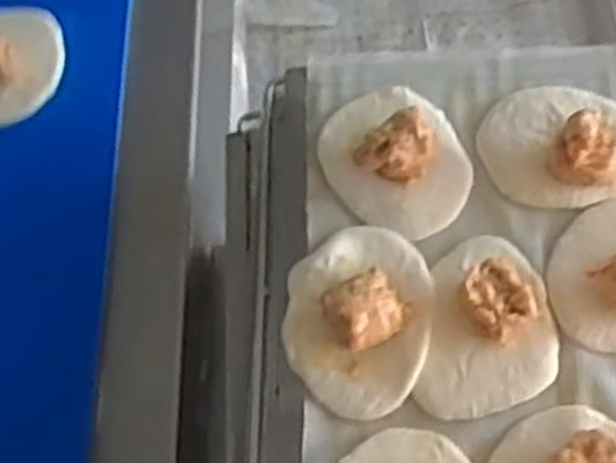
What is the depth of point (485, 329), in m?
0.50
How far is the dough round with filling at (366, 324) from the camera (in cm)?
50.8
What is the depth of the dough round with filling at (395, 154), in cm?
55.5
